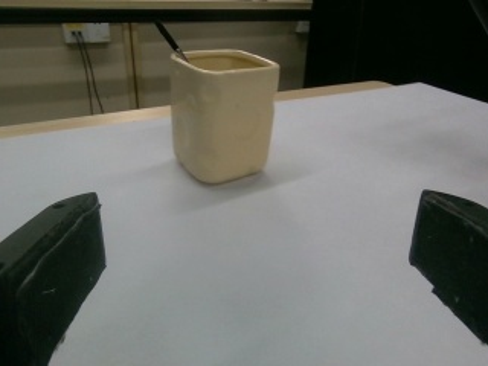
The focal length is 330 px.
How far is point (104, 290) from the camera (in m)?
0.210
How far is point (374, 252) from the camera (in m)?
0.252
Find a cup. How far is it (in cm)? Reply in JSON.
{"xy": [224, 115], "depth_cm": 27.8}
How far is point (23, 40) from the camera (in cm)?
117.6
